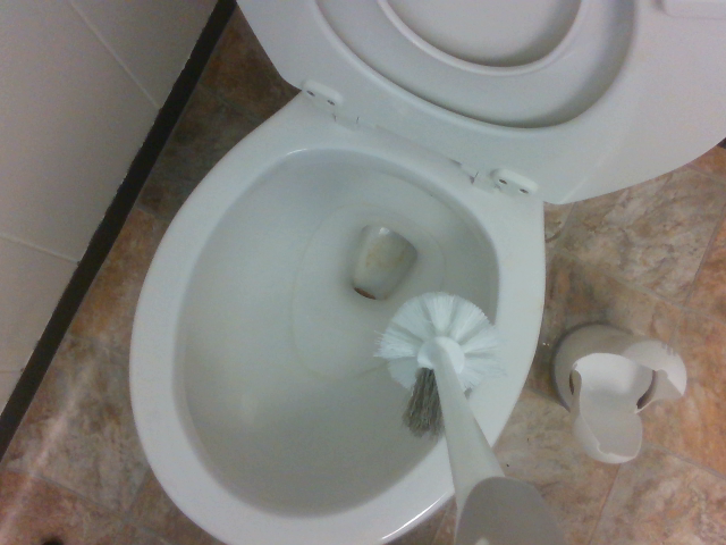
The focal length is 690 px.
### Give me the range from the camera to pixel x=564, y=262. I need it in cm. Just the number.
95.7

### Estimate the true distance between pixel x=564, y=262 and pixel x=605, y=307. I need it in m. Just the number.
0.081

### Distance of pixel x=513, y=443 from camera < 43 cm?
no

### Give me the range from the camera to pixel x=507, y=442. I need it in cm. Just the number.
93.3

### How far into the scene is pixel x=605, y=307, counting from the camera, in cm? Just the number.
95.2

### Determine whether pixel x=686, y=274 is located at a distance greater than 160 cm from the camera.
no

